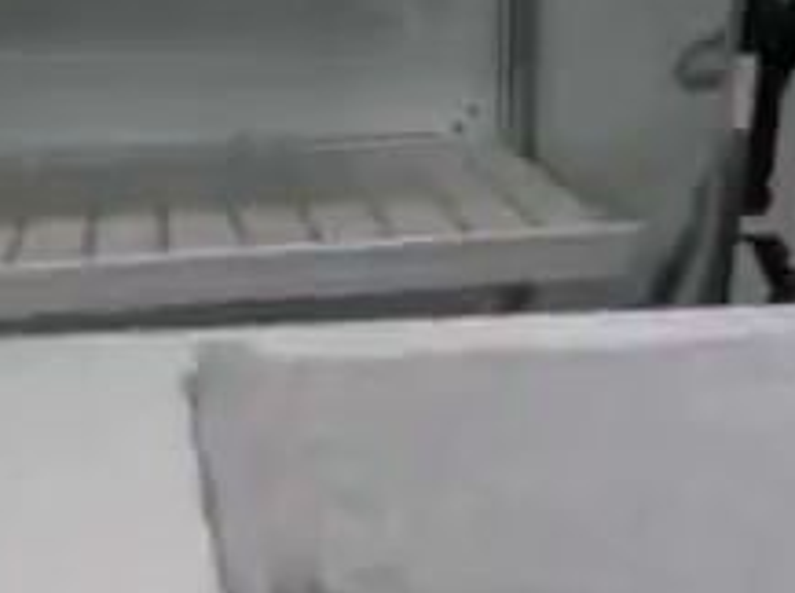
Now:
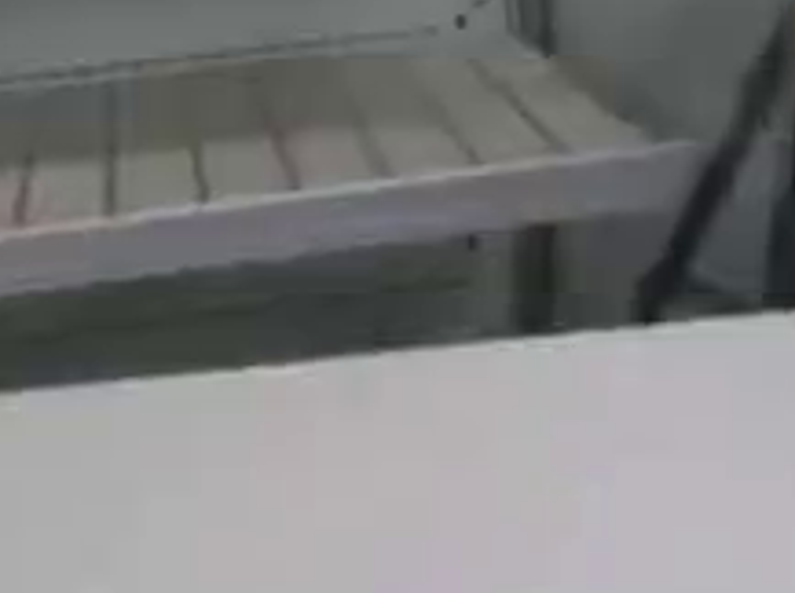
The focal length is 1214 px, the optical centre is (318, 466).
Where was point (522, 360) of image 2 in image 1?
[493, 326]
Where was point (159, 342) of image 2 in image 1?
hidden
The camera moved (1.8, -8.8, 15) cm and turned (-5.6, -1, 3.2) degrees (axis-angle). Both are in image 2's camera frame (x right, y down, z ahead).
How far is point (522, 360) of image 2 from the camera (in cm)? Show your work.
Match in image 1: (493, 326)
Lens distortion: small
Corrected for the turn = (493, 326) rotated by (5.6, 1, -3.2) degrees = (506, 193)
Disparity in y = 193 - 360 = -167 px
Pixels from centre = 193 - 466 = -273 px
Depth = (focal length × move down - pixels from centre × move ahead) / disparity = (1214 × (-8.8) - (-273) × 15) / (-167) = (-10683.2 - (-4095)) / (-167) = -6588.2 / (-167) = 39.5 cm
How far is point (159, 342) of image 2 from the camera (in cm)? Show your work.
Match in image 1: hidden, so can't triangulate
Depth by eye ≈ 105.8 cm
